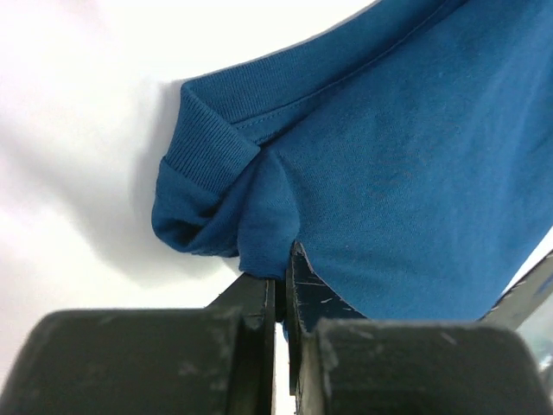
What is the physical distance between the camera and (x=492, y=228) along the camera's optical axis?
23.6 centimetres

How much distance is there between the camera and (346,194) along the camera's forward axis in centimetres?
14.2

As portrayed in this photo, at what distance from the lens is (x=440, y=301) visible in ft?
0.74

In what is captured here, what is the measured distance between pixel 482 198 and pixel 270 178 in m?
0.16

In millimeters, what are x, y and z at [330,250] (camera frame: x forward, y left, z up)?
(152, -22, -19)

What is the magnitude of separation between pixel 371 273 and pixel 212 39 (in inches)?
5.18

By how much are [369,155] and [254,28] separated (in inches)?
2.61

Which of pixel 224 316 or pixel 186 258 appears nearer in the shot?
pixel 224 316

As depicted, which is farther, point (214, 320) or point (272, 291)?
point (272, 291)

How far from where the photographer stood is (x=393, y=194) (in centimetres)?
15.7

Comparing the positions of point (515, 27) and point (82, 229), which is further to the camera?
point (515, 27)

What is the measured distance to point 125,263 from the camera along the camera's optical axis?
120 mm

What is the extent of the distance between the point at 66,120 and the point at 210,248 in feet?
0.19

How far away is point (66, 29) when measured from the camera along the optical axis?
0.270 feet

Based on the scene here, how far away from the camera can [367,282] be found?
177mm

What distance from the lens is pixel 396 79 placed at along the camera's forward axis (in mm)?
133

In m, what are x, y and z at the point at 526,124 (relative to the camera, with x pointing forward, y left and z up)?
(0.209, -0.154, 0.053)

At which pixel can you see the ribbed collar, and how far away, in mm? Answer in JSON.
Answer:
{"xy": [208, 143], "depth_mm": 107}
